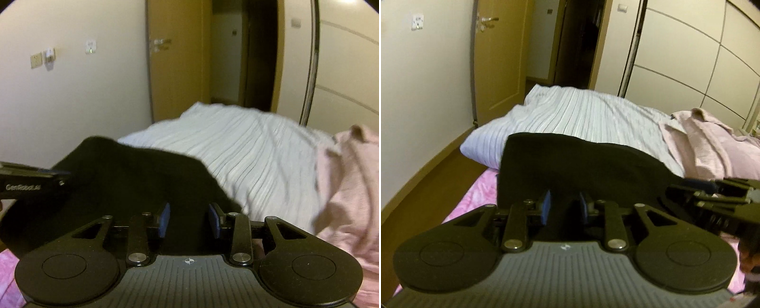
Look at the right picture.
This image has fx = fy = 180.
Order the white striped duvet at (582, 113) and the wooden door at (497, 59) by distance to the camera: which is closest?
The white striped duvet is the nearer one.

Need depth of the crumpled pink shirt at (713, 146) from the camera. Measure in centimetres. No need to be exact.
I'd estimate 35 cm.

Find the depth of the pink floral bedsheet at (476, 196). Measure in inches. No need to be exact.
I'd estimate 15 in.

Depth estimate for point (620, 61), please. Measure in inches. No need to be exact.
Looks like 59 in.

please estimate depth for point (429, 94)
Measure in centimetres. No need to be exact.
About 82 cm from the camera.

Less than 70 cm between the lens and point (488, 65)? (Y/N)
N

